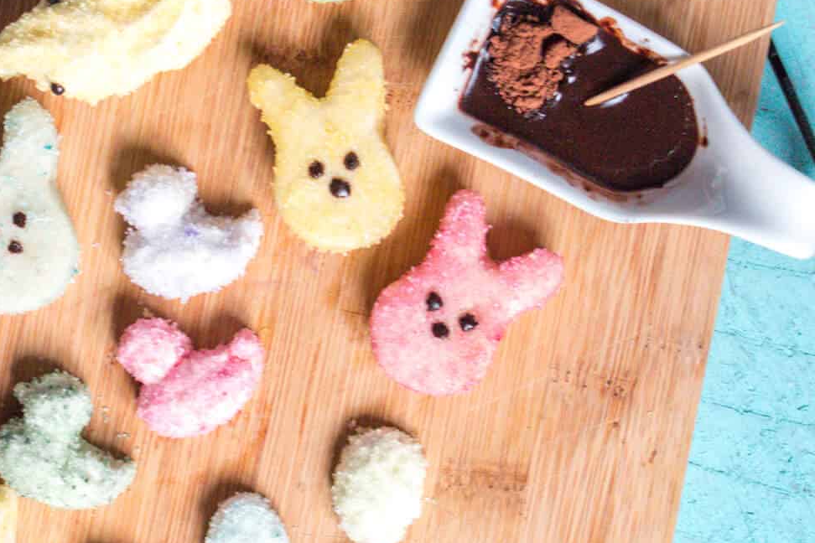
In this picture, how far from the camera is the white marshmallow bunny at <7, 213>, in mm? -> 440mm
What is the longest dimension of the wooden toothpick at <679, 65>, in mm? -> 60mm
